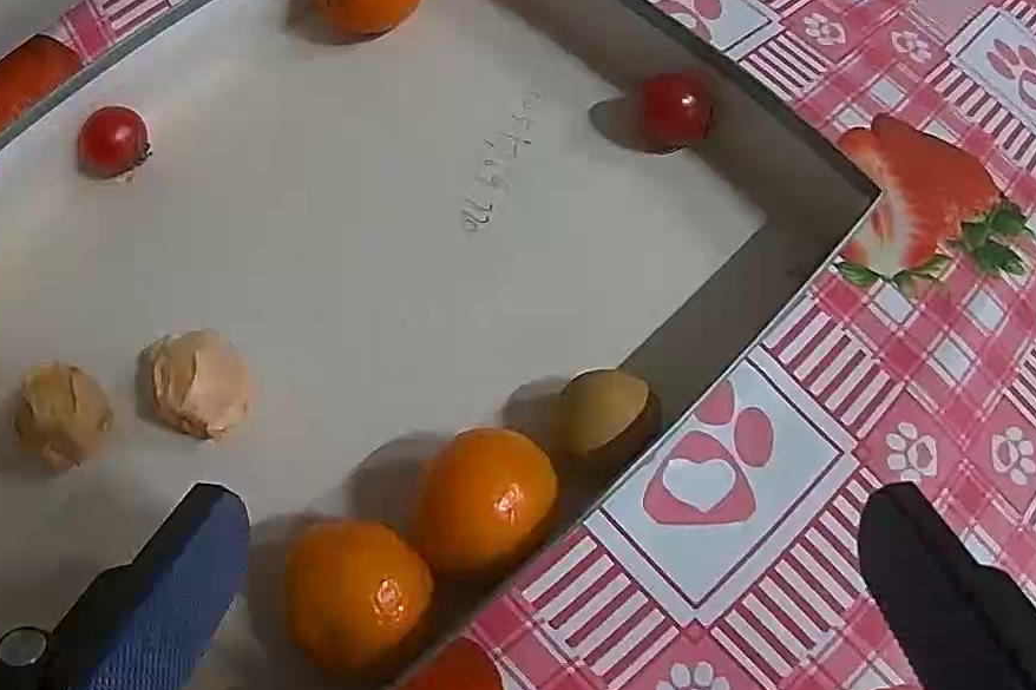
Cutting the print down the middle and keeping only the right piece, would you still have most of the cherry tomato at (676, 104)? yes
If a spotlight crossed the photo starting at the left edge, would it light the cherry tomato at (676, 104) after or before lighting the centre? after
